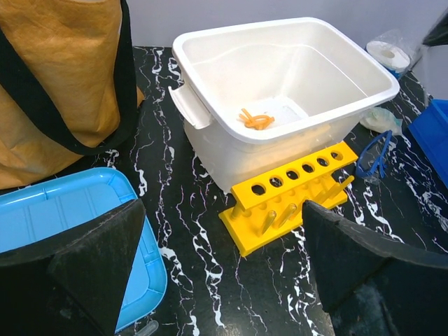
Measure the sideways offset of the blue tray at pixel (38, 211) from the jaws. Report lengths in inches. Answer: left by 10.7 in
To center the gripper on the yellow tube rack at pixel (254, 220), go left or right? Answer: right
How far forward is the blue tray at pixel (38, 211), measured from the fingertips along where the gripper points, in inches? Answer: approx. 5.0 in
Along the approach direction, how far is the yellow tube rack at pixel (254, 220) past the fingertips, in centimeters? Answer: approx. 14.2 cm
